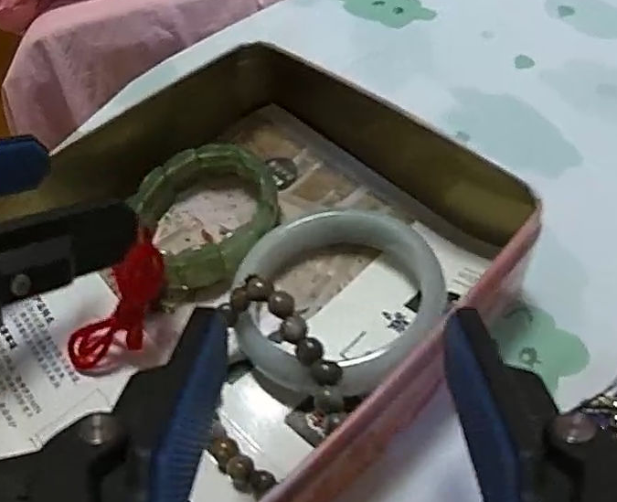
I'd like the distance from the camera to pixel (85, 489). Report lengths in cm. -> 6.8 centimeters
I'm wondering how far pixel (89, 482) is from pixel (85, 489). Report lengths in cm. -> 0.2 centimeters
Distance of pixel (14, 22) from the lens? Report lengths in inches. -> 30.4 inches
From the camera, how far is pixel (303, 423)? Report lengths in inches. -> 6.8 inches
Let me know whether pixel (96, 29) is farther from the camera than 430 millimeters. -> yep
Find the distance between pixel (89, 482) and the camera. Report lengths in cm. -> 7.0 centimeters
